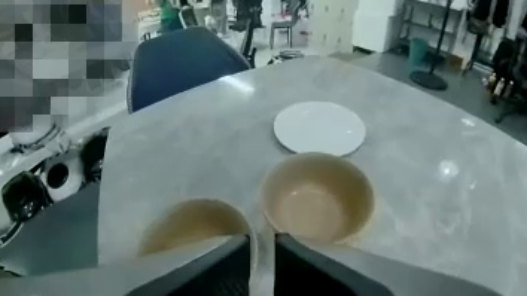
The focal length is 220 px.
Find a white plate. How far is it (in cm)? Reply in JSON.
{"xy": [320, 128], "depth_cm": 37.3}
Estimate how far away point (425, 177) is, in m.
0.275
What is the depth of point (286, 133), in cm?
36.8
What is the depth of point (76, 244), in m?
0.954
